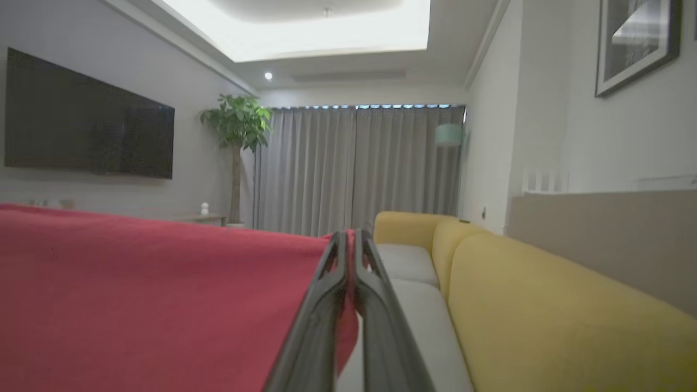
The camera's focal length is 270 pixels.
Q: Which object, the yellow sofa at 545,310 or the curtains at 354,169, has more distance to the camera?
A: It's the curtains.
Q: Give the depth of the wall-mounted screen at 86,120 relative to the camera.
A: Roughly 1.89 m from the viewpoint.
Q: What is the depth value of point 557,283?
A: Roughly 0.57 m from the viewpoint.
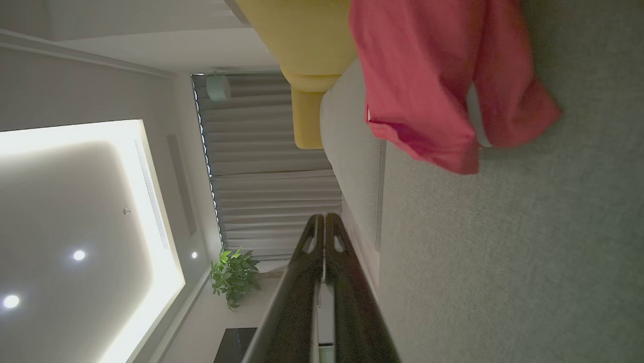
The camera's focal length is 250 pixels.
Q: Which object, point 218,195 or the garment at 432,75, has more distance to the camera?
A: It's point 218,195.
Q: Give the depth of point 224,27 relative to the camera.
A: Roughly 1.52 m from the viewpoint.
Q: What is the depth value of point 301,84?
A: Roughly 1.87 m from the viewpoint.
